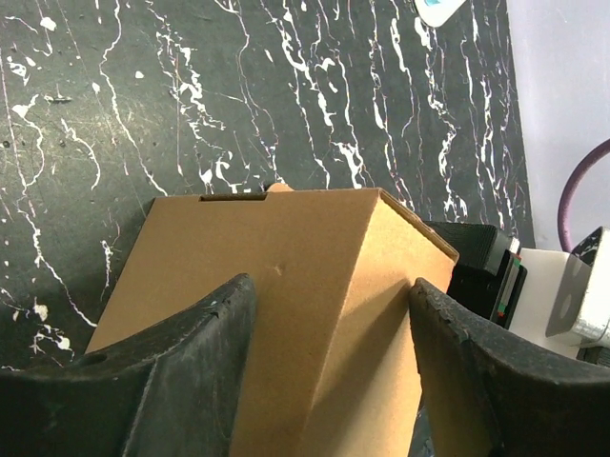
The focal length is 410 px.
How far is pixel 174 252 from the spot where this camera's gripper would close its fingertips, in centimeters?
9.1

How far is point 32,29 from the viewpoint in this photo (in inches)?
8.79

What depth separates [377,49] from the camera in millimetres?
399

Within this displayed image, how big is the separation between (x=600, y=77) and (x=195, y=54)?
576 mm

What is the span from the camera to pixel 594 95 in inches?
22.41

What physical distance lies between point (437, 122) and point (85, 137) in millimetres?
370

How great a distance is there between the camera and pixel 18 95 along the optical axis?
0.221 meters

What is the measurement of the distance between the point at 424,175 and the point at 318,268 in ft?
1.168

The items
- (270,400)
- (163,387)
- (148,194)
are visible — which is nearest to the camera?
(163,387)

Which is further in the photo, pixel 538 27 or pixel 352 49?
pixel 538 27

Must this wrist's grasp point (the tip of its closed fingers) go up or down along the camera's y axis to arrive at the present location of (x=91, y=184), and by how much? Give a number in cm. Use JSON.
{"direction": "up", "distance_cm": 4.4}

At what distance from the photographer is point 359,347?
0.428 ft

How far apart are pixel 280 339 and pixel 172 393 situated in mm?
59

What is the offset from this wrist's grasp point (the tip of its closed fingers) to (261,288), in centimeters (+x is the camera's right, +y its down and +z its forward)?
(-2.4, 0.2, 0.0)

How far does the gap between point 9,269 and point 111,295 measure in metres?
0.052

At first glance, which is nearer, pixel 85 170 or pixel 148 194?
pixel 85 170

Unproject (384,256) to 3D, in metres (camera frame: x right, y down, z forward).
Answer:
(0.027, 0.009, 0.137)

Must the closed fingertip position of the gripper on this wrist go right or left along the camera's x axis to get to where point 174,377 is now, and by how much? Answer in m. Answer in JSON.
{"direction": "left", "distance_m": 0.033}

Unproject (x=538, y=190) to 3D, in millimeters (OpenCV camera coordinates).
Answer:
(400, -65, 673)

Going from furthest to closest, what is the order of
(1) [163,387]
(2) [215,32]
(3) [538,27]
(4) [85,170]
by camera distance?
(3) [538,27] → (2) [215,32] → (4) [85,170] → (1) [163,387]

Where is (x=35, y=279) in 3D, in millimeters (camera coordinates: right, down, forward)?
(-143, 27, 228)

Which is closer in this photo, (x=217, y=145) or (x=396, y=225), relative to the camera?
(x=396, y=225)

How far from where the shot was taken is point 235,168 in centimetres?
30.3

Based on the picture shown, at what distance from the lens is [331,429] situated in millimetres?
122

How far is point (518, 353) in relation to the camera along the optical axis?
0.074 metres

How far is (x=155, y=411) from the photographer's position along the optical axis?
7.0 cm

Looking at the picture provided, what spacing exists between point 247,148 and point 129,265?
0.122 meters
